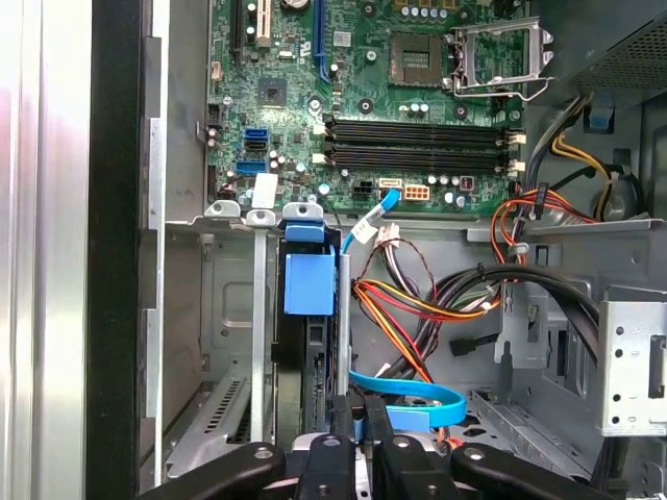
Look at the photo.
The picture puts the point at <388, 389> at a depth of 22.7 centimetres.
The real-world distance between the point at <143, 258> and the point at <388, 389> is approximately 14.3 centimetres.
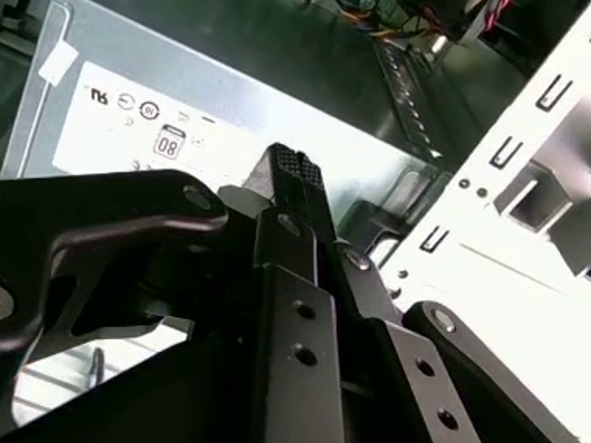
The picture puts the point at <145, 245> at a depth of 10.2 centimetres.
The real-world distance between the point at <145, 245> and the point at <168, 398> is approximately 3.3 centimetres.
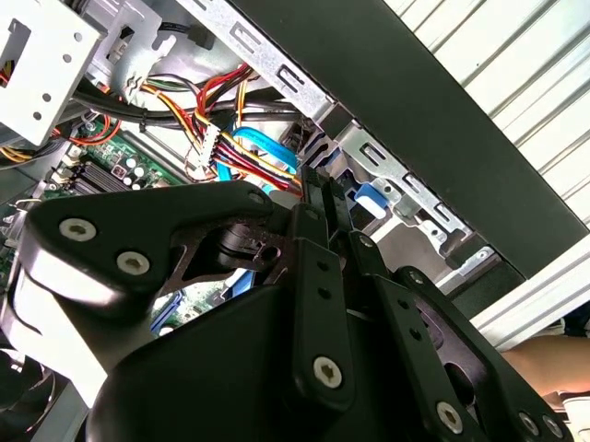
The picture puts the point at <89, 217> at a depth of 7.4 centimetres.
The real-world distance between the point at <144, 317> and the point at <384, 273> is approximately 7.1 centimetres.
